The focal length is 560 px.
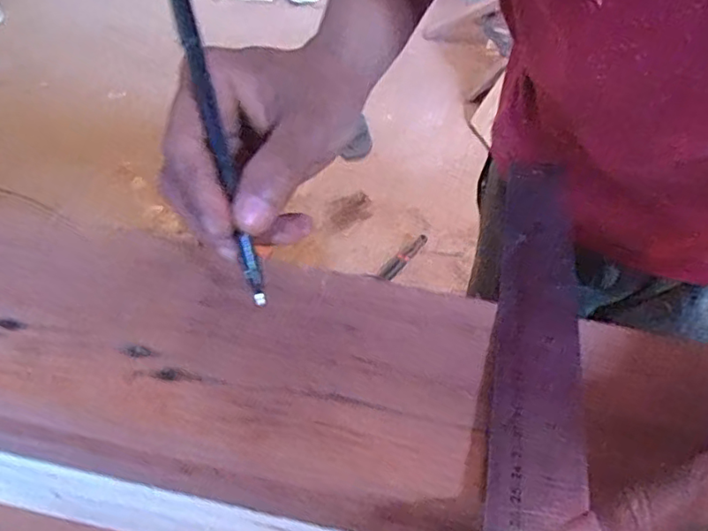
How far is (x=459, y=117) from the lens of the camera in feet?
6.758

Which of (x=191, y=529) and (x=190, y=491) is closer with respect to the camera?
(x=190, y=491)

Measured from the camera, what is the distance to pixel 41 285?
11.70 inches

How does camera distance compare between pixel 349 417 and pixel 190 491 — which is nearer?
pixel 349 417

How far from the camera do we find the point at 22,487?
36.1cm

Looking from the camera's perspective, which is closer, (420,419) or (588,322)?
(420,419)

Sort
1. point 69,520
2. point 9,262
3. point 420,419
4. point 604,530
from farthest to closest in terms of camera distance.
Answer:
point 69,520
point 9,262
point 420,419
point 604,530

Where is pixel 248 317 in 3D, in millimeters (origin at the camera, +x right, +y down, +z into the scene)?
(-54, 28, 289)

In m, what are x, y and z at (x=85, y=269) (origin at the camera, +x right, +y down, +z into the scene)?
(-0.142, 0.004, 0.306)

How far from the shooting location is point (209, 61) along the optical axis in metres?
0.261

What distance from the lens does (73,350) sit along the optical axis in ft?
0.884

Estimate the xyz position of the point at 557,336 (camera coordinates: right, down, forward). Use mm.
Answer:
(101, 36, 274)

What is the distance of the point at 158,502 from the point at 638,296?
372mm

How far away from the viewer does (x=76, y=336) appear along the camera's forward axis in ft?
0.903

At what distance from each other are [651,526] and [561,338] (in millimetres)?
107

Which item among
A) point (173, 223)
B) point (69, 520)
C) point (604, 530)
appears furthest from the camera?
point (173, 223)

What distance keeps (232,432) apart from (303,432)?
31 mm

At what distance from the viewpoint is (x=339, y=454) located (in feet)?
0.797

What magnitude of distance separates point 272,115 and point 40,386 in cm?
16.3

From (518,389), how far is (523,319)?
43mm

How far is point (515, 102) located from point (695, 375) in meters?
0.317

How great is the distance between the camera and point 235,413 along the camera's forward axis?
0.245 meters

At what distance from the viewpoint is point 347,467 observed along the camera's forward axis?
0.241 meters
